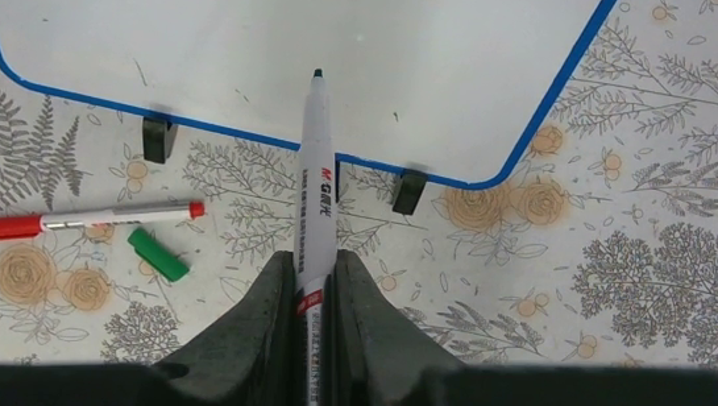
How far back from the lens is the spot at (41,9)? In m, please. About 0.277 meters from the camera.
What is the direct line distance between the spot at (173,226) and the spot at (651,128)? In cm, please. Best guess: 30.8 centimeters.
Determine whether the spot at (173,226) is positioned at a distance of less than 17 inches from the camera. Yes
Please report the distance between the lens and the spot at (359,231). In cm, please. 36.1 centimeters from the camera.
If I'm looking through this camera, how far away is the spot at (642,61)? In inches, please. Looks like 14.5 inches.
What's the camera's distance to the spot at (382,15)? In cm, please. Roughly 26.1 centimeters from the viewpoint.
